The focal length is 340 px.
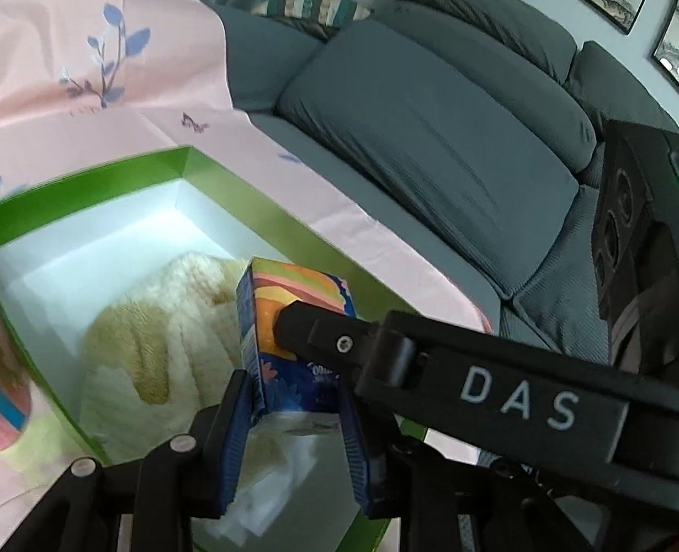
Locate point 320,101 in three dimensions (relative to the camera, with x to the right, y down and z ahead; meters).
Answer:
(-0.032, -0.380, 0.668)

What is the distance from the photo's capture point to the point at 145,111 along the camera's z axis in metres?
0.419

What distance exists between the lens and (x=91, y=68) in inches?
12.80

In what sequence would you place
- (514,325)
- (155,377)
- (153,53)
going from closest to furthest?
(155,377) → (153,53) → (514,325)

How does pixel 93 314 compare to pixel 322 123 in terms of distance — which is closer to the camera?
pixel 93 314

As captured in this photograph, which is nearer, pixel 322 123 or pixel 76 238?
pixel 76 238

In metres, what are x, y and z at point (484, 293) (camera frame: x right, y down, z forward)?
(0.278, 0.031, 0.607)

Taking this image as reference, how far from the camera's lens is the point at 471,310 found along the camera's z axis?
0.484m

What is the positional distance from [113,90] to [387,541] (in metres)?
0.640

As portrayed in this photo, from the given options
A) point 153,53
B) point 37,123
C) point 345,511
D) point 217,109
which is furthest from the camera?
point 217,109

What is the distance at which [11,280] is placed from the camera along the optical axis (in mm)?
152

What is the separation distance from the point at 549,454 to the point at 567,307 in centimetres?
75.6

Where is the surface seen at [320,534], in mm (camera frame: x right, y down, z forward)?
(-7, 152, 157)

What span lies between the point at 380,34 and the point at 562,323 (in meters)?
0.786

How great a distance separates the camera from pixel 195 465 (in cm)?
6.4

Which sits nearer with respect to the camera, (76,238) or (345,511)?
(345,511)

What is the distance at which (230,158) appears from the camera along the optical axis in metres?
0.438

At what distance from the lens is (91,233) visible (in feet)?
0.692

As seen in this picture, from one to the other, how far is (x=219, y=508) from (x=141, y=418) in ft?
0.292

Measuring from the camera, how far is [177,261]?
19.4 cm

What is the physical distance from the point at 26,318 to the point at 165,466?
0.617 ft

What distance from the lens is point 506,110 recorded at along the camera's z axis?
2.118 ft

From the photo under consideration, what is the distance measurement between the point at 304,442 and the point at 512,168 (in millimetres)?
659
